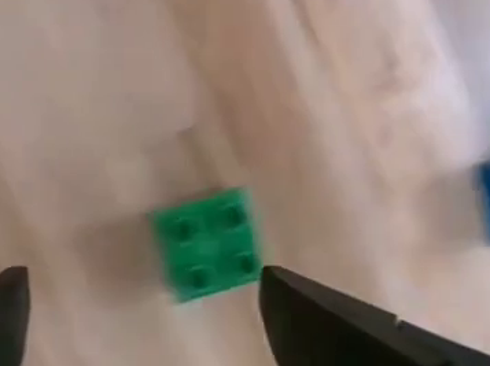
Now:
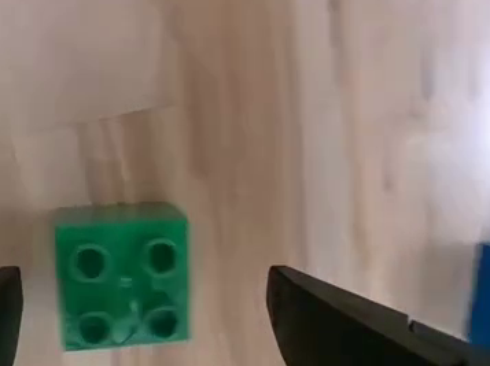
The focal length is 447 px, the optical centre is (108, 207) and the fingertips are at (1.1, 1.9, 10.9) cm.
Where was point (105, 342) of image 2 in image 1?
[209, 285]
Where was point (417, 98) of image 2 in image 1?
[384, 71]
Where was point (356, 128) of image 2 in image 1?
[345, 103]
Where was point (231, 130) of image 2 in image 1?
[255, 127]
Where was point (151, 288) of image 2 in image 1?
[231, 245]
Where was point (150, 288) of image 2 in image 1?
[230, 245]
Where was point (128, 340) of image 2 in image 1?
[225, 279]
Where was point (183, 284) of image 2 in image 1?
[253, 237]
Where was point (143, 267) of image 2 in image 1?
[221, 231]
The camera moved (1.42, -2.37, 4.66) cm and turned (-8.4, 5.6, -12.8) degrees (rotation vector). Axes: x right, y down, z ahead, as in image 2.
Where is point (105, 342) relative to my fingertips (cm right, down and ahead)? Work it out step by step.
Match in image 1: (209, 285)
Lens distortion: small
Without the rotation = (209, 285) rotated by (8.4, -5.6, 12.8) degrees = (151, 233)
Shift in y = 233 - 342 = -109 px
Pixels from centre = 233 - 207 = 26 px
Depth = (focal length * move down - pixels from centre * move ahead) / shift = (447 * (-2.37) - 26 * 4.66) / (-109) = (-1059.39 - 121.16) / (-109) = -1180.55 / (-109) = 10.8 cm
Right of the camera = (x - centre x) * depth / focal length = (105 - 108) * 10.8 / 447 = -0.1 cm
Down from the camera = (y - centre y) * depth / focal length = (342 - 207) * 10.8 / 447 = 3.3 cm
Offset = (right, down, depth) - fingertips = (-0.1, 3.3, 10.8) - (1.1, 1.9, 10.9) = (-1.2, 1.4, -0.1) cm
Would the fingertips close on that exact spot? maybe
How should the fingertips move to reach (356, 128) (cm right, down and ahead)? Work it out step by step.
Match in image 1: (345, 103)
Lens distortion: small
Without the rotation = (345, 103) rotated by (8.4, -5.6, 12.8) degrees = (323, 89)
Shift in y = 89 - 128 = -39 px
Pixels from centre = 89 - 207 = -118 px
Depth = (focal length * move down - pixels from centre * move ahead) / shift = (447 * (-2.37) - (-118) * 4.66) / (-39) = (-1059.39 - (-549.88)) / (-39) = -509.51 / (-39) = 13.1 cm
Right of the camera = (x - centre x) * depth / focal length = (356 - 108) * 13.1 / 447 = 7.3 cm
Down from the camera = (y - centre y) * depth / focal length = (128 - 207) * 13.1 / 447 = -2.3 cm
Offset = (right, down, depth) - fingertips = (7.3, -2.3, 13.1) - (1.1, 1.9, 10.9) = (6.2, -4.2, 2.2) cm
Would the fingertips close on that exact spot? no
